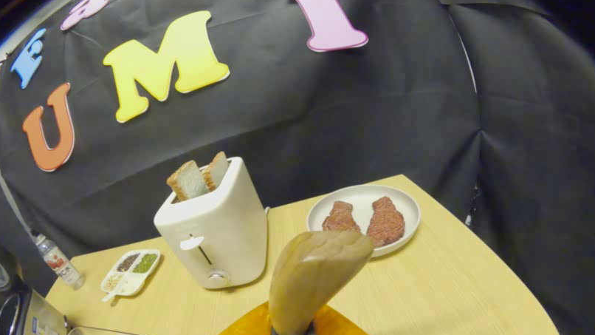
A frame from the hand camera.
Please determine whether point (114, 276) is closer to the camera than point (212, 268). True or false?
false

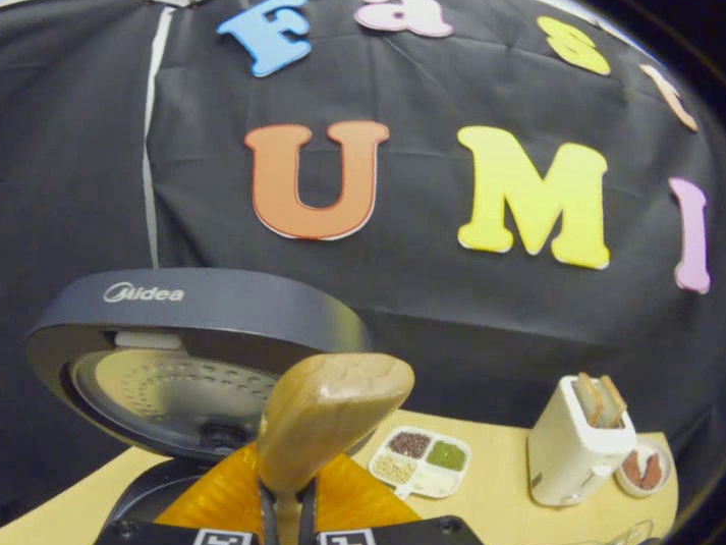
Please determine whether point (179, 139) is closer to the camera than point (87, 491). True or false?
false

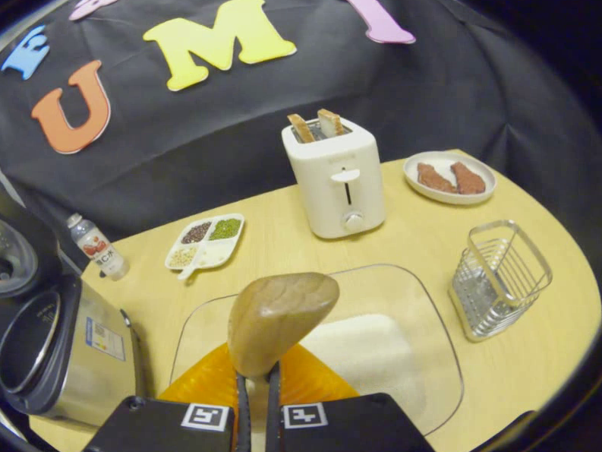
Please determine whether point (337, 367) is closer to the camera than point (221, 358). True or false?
false

